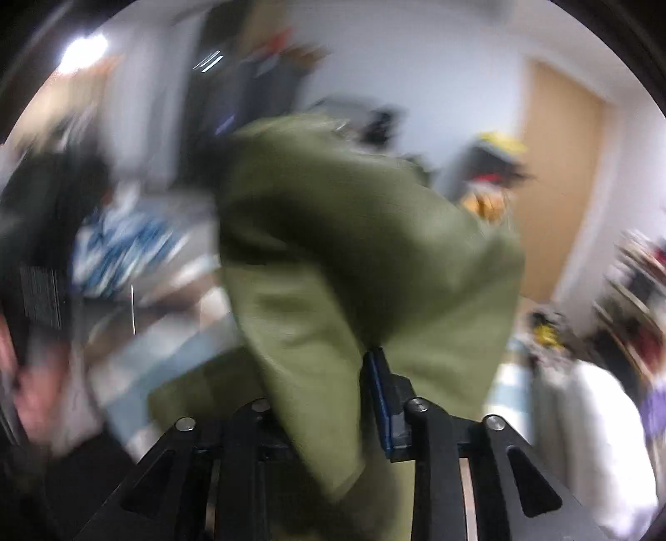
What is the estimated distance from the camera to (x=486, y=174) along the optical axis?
1.316 m

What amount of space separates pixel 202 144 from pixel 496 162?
7.290 feet

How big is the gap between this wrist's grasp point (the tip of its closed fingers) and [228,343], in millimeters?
258

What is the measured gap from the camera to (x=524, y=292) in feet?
5.885

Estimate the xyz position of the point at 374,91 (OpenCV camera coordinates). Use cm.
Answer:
(26.6, -151.6, 155.6)

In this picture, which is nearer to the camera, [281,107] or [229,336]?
[229,336]

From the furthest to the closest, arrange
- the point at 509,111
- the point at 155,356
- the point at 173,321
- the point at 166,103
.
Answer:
the point at 166,103, the point at 509,111, the point at 173,321, the point at 155,356

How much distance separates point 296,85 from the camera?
1618mm

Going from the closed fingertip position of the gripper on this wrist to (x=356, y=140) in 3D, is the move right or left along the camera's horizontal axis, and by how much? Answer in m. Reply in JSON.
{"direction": "right", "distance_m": 0.111}

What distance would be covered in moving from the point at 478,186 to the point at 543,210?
2.667 ft

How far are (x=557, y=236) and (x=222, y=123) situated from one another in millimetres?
2809

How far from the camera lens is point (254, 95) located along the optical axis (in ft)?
4.551

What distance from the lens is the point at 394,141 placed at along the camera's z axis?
170.3cm

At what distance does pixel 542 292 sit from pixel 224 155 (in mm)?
2857

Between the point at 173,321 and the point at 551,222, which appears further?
the point at 551,222

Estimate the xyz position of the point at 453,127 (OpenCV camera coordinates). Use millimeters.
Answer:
(838, -1190, 1507)

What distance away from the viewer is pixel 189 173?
1877 mm

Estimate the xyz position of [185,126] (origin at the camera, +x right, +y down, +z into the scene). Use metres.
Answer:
(-1.392, -1.458, 1.672)

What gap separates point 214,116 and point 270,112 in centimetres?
51.5

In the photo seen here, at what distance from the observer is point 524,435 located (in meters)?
0.270

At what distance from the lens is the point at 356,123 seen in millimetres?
1719

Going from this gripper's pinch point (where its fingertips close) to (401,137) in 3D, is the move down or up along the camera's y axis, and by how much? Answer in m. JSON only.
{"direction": "up", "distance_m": 1.171}

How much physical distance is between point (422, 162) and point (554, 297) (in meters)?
1.640

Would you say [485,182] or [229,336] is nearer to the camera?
[229,336]

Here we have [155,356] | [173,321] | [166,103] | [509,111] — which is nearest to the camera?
[155,356]

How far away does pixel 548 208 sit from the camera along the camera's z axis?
1.453 metres

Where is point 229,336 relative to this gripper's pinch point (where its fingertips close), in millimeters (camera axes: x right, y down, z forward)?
(-159, 33, 212)
